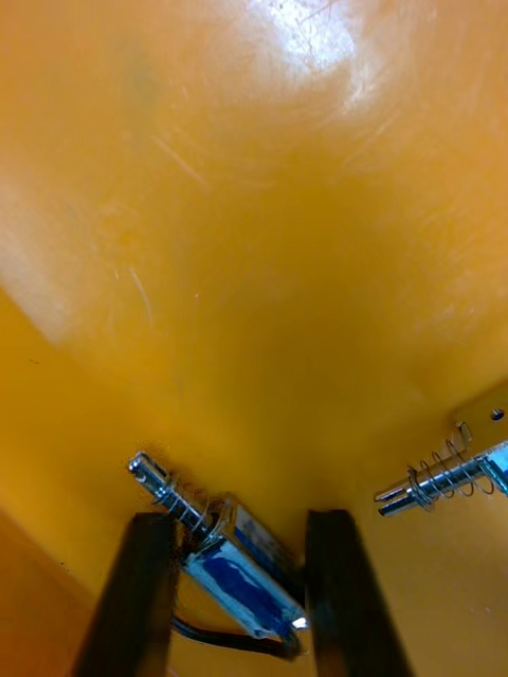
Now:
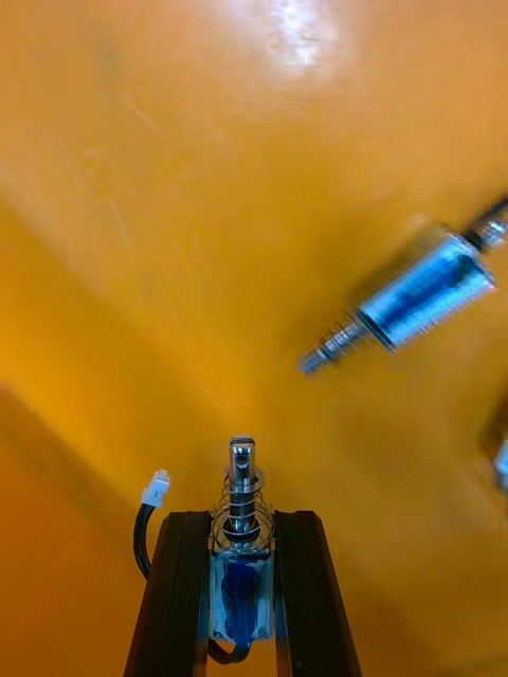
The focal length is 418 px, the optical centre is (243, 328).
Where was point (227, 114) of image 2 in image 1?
[304, 169]
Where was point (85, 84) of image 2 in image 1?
[106, 117]
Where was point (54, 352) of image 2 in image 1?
[47, 454]
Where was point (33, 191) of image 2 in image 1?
[27, 255]
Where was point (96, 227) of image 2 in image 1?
[111, 306]
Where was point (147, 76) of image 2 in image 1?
[194, 111]
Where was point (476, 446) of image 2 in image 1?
out of view
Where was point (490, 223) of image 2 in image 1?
out of view
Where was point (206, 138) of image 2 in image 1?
[272, 198]
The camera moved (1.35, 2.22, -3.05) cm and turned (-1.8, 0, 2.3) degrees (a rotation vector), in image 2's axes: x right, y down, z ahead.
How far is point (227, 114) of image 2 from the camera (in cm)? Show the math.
In image 1: (304, 169)
Lens distortion: small
With the camera's turn undone = (304, 169) rotated by (1.8, 0, -2.3) degrees = (298, 151)
Shift in x = 298 - 227 = 71 px
Pixels from centre = 298 - 243 = 55 px
Depth = (focal length * move right - pixels from centre * move ahead) / shift = (418 * 1.35 - 55 * (-3.05)) / 71 = (564.3 - (-167.75)) / 71 = 732.05 / 71 = 10.3 cm
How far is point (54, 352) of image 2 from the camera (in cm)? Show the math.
In image 1: (47, 454)
Lens distortion: small
With the camera's turn undone = (47, 454) rotated by (1.8, 0, -2.3) degrees = (54, 447)
Shift in y = 447 - 352 = 95 px
Pixels from centre = 447 - 328 = 119 px
Depth = (focal length * move down - pixels from centre * move ahead) / shift = (418 * 2.22 - 119 * (-3.05)) / 95 = (927.96 - (-362.95)) / 95 = 1290.91 / 95 = 13.6 cm
